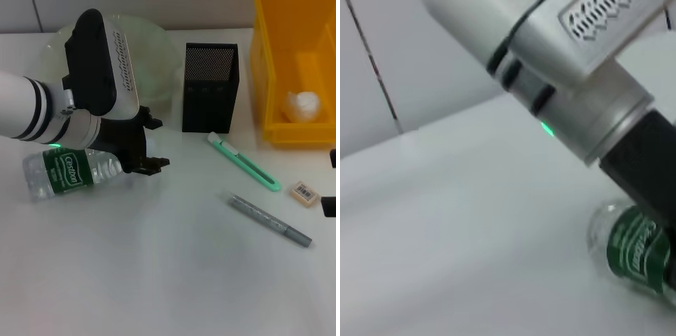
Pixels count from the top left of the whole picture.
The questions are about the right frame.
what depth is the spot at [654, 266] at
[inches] Approximately 18.7 in.
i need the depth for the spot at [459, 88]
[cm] Approximately 95.9 cm.
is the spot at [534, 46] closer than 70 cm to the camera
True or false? True.
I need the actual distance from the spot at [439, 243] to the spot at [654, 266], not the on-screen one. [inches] Approximately 9.9 in.
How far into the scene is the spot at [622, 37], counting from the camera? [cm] Approximately 34.8 cm.
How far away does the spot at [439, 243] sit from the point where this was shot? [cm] Approximately 66.8 cm.
